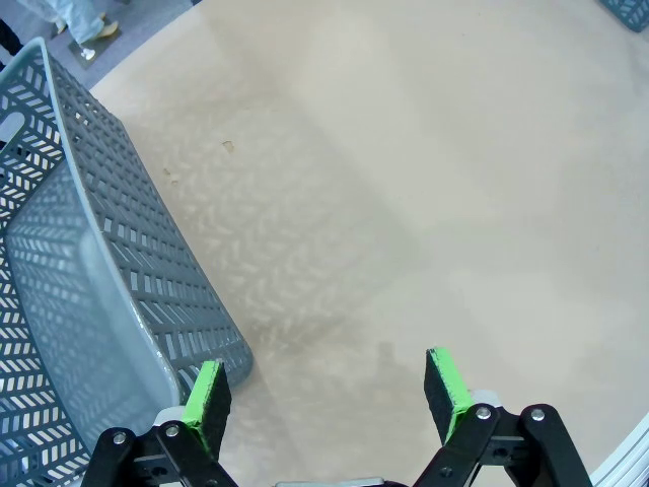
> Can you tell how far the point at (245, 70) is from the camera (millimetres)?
299
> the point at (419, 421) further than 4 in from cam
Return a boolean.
True
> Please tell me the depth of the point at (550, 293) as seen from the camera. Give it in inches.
9.2
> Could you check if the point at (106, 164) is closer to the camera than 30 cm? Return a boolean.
True
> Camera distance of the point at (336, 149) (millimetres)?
273
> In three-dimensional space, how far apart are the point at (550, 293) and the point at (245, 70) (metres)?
0.312
